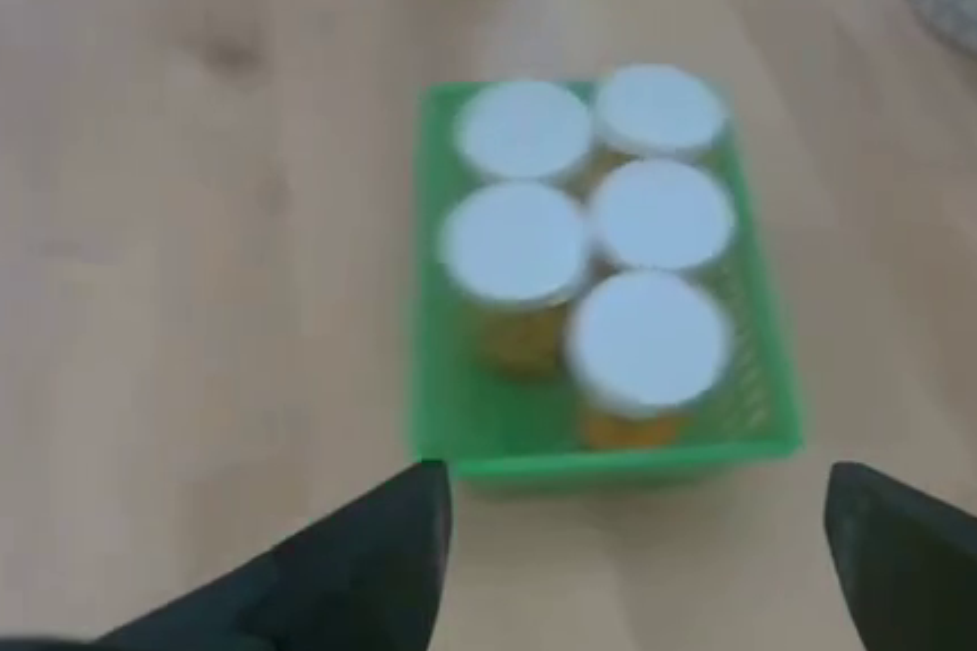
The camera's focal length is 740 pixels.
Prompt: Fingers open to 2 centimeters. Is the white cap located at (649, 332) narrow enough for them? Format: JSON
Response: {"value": false}

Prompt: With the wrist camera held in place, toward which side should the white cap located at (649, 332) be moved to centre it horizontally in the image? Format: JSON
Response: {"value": "left"}

